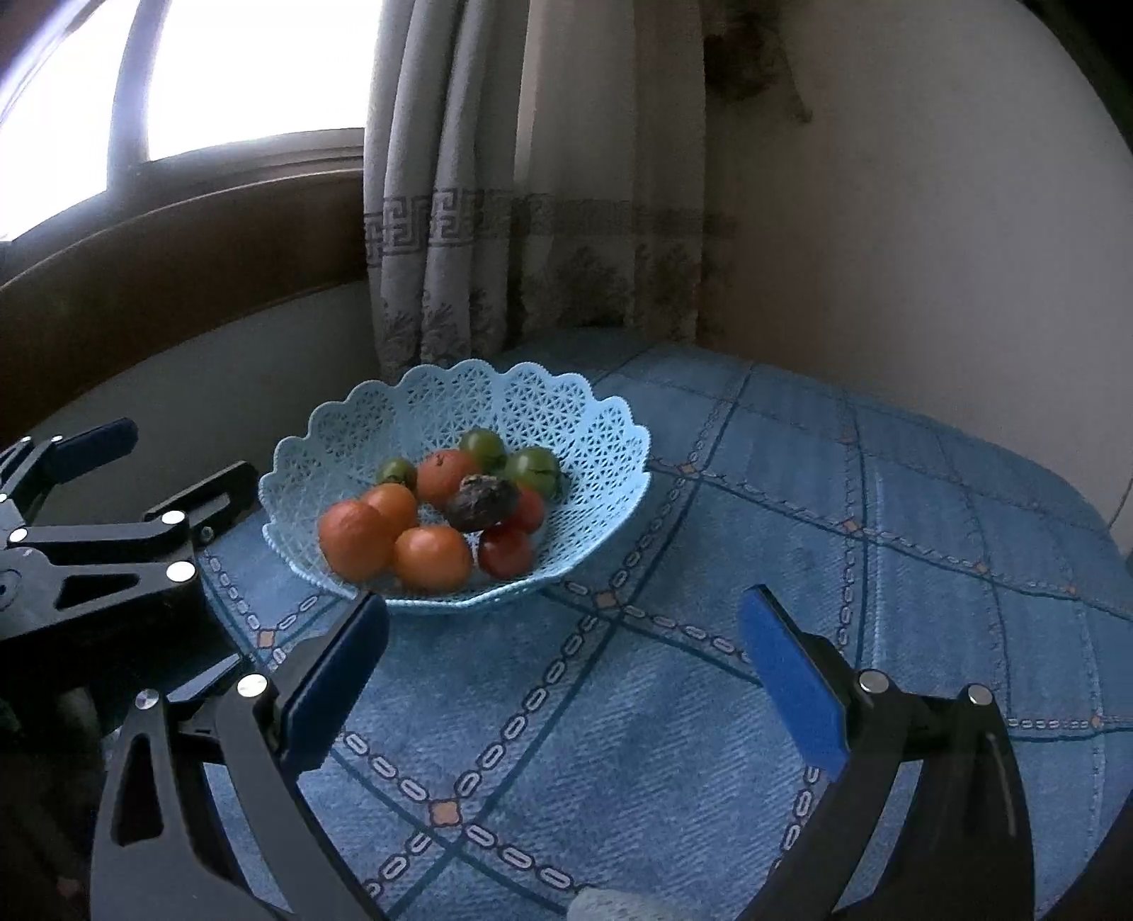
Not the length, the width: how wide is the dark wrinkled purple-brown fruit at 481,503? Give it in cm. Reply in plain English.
The dark wrinkled purple-brown fruit at 481,503 is roughly 2.8 centimeters across.
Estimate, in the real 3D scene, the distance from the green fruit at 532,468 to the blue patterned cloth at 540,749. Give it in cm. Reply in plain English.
The segment joining the green fruit at 532,468 and the blue patterned cloth at 540,749 has a length of 15.5 centimeters.
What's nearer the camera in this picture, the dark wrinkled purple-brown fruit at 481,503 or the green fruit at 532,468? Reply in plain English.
Between the dark wrinkled purple-brown fruit at 481,503 and the green fruit at 532,468, the lens is nearest to the dark wrinkled purple-brown fruit.
